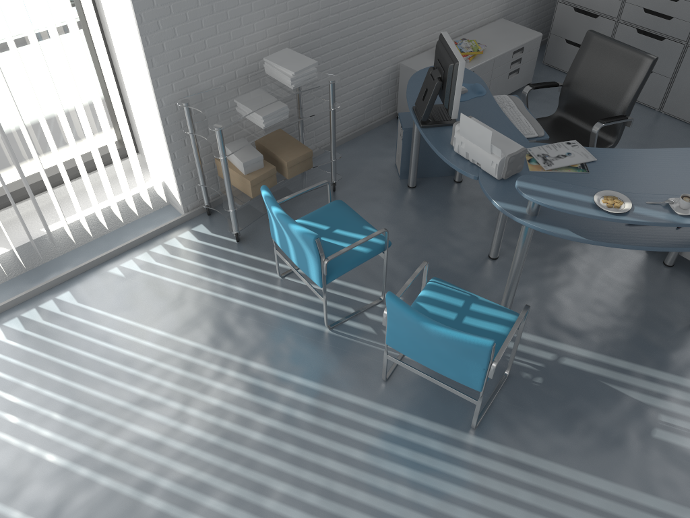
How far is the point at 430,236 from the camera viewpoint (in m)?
3.82

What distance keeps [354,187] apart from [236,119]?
118 cm

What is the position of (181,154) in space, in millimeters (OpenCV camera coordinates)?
(-1003, -643, 3668)

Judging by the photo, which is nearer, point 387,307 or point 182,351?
point 387,307

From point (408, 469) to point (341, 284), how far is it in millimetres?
1184

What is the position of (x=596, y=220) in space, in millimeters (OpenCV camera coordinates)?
(1166, -180, 2769)

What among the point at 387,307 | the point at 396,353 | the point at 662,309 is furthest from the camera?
the point at 662,309

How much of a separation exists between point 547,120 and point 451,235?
3.49 feet

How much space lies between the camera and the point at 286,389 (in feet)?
9.87

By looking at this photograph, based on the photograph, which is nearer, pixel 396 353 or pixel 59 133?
pixel 396 353

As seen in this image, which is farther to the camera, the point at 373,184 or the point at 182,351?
the point at 373,184

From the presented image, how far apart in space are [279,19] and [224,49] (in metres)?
0.41

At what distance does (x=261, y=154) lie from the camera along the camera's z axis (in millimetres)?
3587

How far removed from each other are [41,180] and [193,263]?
3.55 ft

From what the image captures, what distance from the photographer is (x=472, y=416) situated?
2893 millimetres

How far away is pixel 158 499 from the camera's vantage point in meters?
2.61

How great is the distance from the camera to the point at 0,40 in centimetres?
321

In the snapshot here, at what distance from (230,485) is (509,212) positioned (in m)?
1.78

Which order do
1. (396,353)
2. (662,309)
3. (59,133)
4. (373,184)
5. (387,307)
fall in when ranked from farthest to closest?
(373,184) > (59,133) > (662,309) > (396,353) > (387,307)

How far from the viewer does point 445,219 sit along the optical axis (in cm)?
394

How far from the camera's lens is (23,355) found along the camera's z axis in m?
3.16

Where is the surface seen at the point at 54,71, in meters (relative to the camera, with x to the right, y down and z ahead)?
(-1.69, -1.09, 3.48)

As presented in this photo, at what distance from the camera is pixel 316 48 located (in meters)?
3.95
